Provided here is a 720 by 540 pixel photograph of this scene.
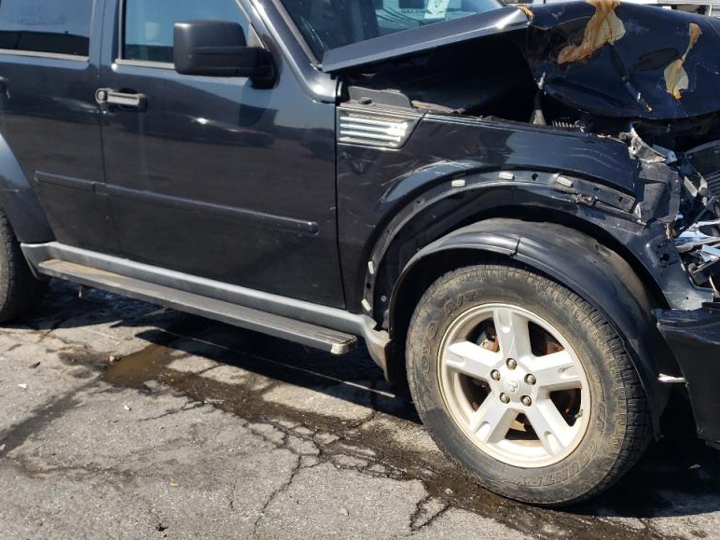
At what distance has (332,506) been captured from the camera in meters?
3.39

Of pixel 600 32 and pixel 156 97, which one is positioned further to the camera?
pixel 156 97

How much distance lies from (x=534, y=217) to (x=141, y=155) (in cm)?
187

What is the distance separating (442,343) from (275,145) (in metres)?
1.05

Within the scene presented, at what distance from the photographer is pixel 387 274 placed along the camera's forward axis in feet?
11.8

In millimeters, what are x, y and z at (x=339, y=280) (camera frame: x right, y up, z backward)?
(-83, -39, -3757)

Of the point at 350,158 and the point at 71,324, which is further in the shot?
the point at 71,324

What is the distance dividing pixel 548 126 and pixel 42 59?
2.60 metres

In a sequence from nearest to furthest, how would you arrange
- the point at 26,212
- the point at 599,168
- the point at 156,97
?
the point at 599,168 < the point at 156,97 < the point at 26,212

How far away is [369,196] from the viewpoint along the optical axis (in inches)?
140

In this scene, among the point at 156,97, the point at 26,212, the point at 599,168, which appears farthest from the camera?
the point at 26,212

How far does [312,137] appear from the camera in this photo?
3638 mm

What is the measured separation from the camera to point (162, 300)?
4.29 metres

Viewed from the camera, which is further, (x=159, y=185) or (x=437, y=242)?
(x=159, y=185)

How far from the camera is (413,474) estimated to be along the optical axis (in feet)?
11.8

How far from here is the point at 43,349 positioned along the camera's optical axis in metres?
5.03

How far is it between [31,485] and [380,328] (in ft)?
4.72

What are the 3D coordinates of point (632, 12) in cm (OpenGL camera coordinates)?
(100, 94, -339)

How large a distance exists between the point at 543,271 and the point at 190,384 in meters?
2.06

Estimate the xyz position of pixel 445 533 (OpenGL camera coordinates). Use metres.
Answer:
(0.28, -0.87, -3.21)

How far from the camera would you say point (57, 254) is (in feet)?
15.8

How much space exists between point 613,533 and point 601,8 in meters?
1.81

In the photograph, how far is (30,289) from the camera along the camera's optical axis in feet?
16.9
